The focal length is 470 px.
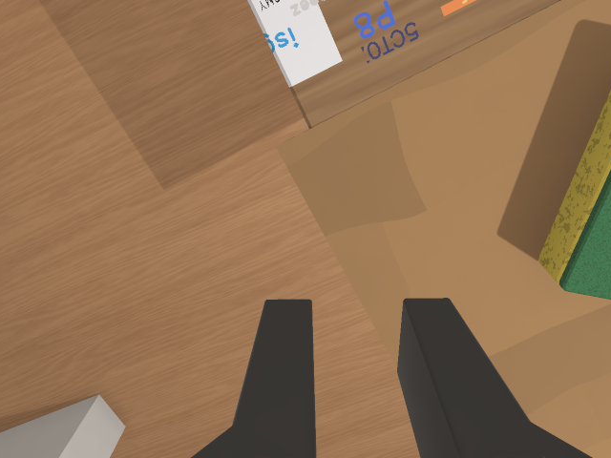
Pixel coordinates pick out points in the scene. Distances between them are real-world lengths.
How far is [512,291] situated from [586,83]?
124mm

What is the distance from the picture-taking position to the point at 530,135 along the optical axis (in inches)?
9.81

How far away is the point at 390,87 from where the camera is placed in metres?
0.243

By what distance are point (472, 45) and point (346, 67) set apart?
64mm

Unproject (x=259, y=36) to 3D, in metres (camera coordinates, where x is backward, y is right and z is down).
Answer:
(-0.860, -0.085, -0.354)

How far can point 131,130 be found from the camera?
0.940m

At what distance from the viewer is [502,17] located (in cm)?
22.8

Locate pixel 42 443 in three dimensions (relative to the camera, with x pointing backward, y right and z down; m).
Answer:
(-1.125, -0.631, 0.514)

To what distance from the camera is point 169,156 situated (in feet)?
3.144

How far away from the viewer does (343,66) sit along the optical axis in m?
0.240

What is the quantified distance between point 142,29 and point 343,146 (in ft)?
2.495

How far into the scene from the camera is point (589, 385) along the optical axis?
1.022 feet

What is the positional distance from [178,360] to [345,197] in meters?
1.016

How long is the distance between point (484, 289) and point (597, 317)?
7.4cm

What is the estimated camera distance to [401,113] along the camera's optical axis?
24.8cm

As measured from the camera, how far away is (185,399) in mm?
1211

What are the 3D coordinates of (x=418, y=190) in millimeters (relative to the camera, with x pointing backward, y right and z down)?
(-264, 64, -22)
